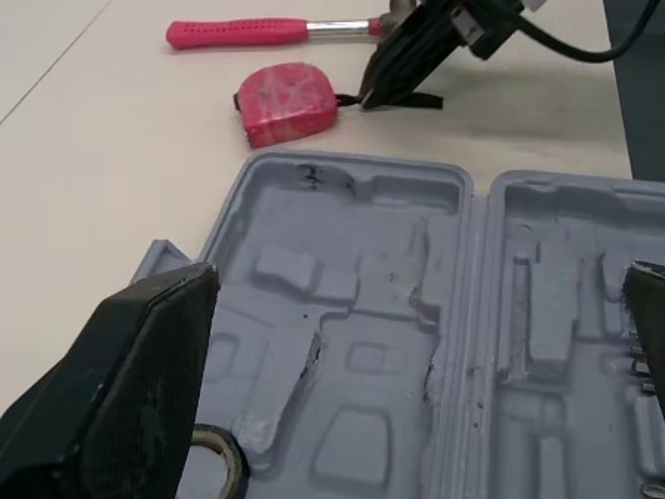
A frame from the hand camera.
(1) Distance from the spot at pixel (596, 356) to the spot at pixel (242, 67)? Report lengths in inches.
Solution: 12.3 inches.
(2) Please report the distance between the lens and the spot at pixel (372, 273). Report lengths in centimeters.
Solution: 29.5 centimeters.
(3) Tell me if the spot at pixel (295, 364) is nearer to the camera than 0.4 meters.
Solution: Yes.
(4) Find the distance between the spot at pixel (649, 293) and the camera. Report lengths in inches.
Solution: 3.5 inches.
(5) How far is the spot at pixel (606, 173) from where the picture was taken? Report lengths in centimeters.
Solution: 31.9 centimeters.
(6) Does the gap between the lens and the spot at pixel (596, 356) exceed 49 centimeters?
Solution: No.
